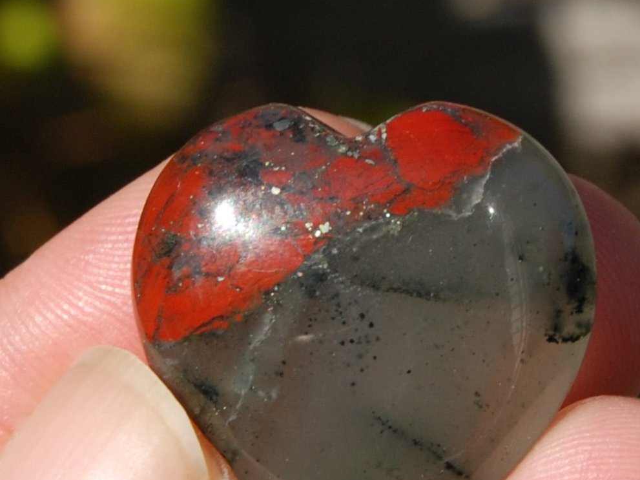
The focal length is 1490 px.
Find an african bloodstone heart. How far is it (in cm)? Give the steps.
Position in the image: (364, 315)
Edge pixels: (152, 194), (551, 417)
Apparent size = √((551 - 152)² + (417 - 194)²) = 457 px
Real size ≈ 2.9 cm
Distance from the camera = focal length · real size / apparent size = 1490 · 2.9 / 457 = 9.5 cm
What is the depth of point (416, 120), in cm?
9.6
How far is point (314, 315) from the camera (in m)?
0.092
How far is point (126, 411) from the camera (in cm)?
9.6
